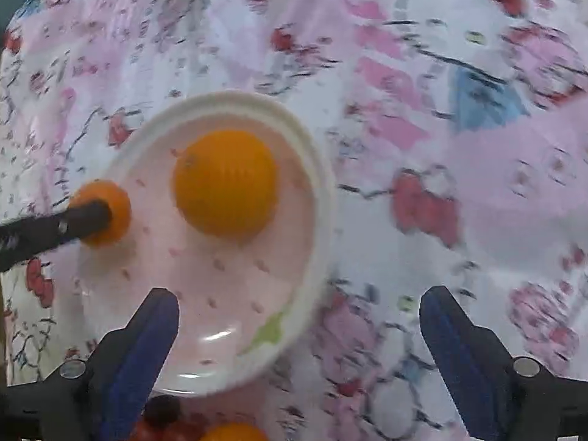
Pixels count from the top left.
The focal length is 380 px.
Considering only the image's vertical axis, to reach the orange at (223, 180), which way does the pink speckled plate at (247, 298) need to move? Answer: up
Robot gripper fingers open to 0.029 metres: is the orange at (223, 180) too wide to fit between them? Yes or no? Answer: yes
